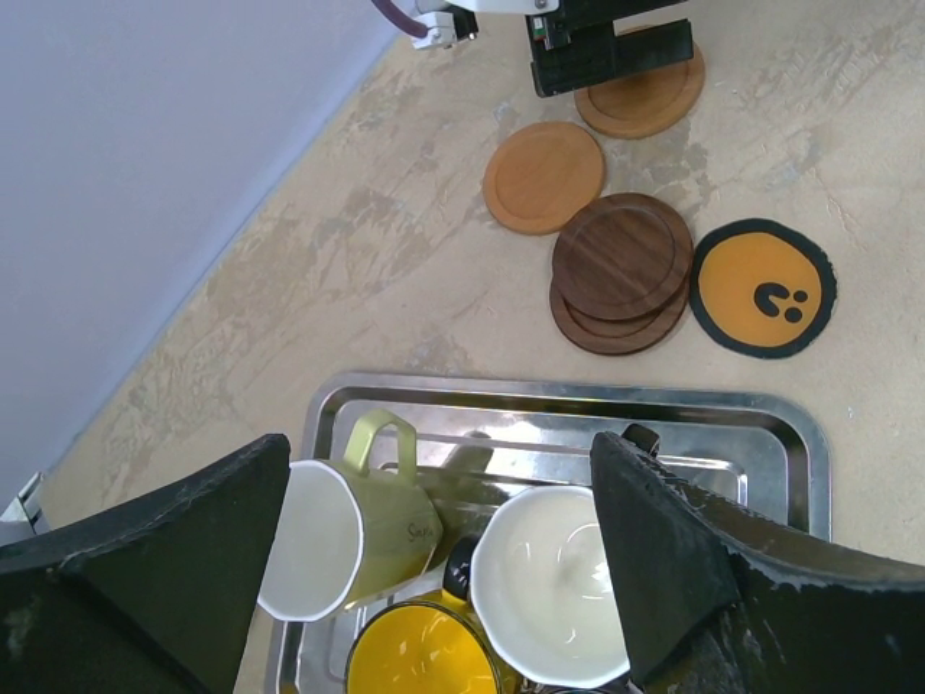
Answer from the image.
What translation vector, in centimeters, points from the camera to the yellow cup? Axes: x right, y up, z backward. (-2.4, -15.8, -30.2)
